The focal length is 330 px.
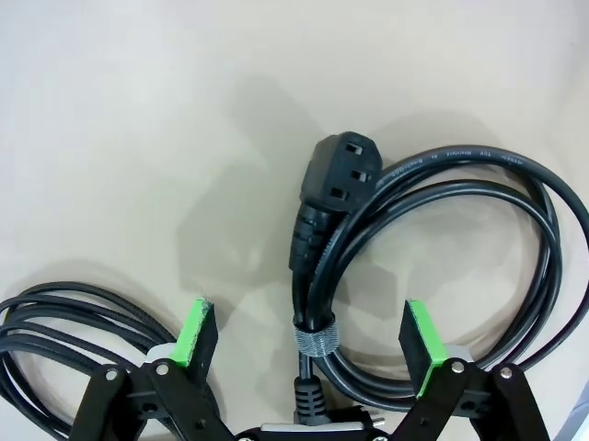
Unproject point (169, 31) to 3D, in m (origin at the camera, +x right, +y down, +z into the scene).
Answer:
(-0.052, -0.080, 0.113)

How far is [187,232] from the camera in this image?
0.136m

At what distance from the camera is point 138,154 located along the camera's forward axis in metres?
0.126

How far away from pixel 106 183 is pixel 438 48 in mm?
155

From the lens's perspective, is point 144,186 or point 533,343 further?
point 533,343

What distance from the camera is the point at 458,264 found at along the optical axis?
14.5 centimetres

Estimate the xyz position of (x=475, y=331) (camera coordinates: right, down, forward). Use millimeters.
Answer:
(98, 57, 157)

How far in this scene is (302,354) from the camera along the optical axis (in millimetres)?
144

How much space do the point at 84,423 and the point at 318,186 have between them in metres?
0.094

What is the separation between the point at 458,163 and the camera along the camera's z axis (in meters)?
0.127

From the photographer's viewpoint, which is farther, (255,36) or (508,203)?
(508,203)

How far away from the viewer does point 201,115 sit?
0.405ft

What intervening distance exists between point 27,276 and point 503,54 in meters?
0.268

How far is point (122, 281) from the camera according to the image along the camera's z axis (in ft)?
0.465

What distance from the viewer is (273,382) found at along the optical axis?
0.526ft

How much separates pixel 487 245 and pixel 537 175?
4.6 centimetres

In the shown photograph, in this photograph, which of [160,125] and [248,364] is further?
[248,364]

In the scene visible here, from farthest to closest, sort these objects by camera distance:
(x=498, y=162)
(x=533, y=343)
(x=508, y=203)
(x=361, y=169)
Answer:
(x=533, y=343), (x=508, y=203), (x=498, y=162), (x=361, y=169)

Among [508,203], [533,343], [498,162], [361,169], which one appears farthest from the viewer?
[533,343]

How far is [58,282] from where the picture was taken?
5.42 inches

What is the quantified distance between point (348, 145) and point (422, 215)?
2.59 inches

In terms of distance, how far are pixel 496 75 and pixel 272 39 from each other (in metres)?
0.100

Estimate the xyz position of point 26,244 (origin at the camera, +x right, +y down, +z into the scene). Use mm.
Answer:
(-143, 10, 135)
